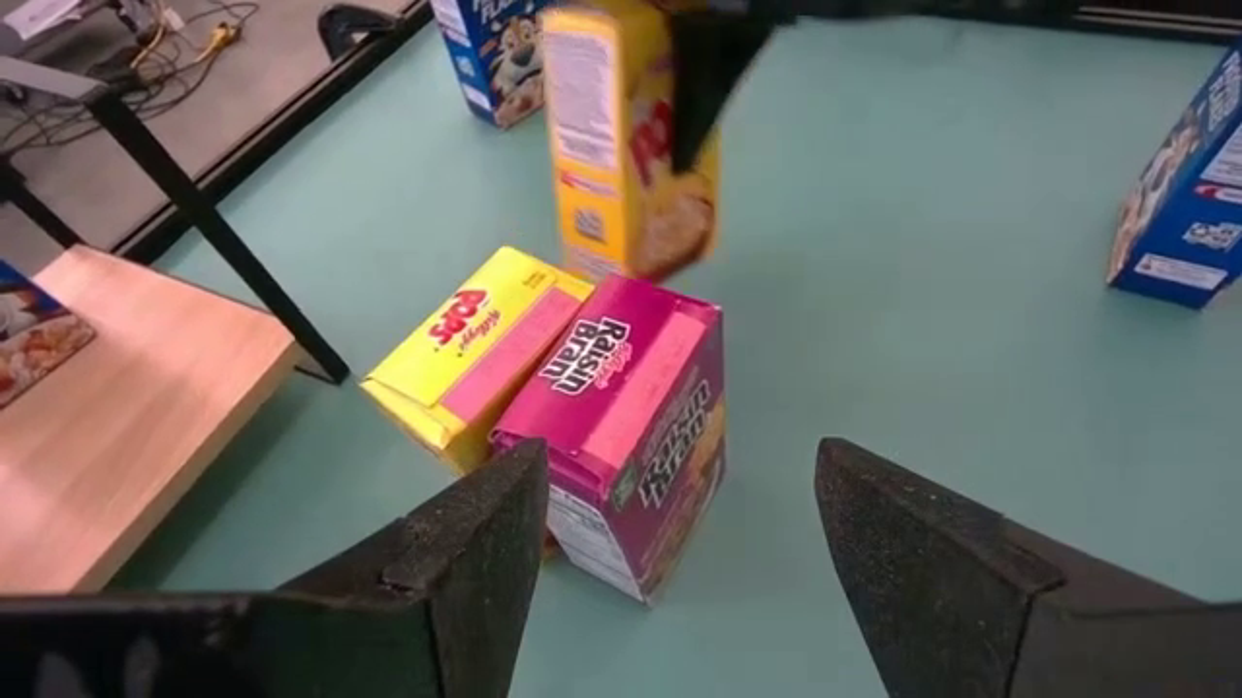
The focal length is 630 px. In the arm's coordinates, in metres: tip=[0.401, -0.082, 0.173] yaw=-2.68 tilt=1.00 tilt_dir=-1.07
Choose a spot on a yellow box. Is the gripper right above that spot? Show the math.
Yellow box: pixel (476, 349)
Where the gripper would land: (685, 672)
Error right in the picture ≈ -0.062 m
Error up in the picture ≈ 0.071 m
Picture right, in the arm's axes = (cos(yaw), sin(yaw)) = (cos(-2.68), sin(-2.68)) = (-0.895, -0.445)
Picture up, in the arm's axes = (-sin(yaw), cos(yaw)) = (0.445, -0.895)
Move = error right × picture right + error up × picture up = -0.062 × (-0.895, -0.445) + 0.071 × (0.445, -0.895) = (0.087, -0.036) m
New position = tip + move = (0.401, -0.082) + (0.087, -0.036) = (0.488, -0.118) m
Distance to move = √(0.087² + (-0.036)²) = 0.094 m
Lined up (within 0.02 m)? 0.094 ≥ 0.02, so no
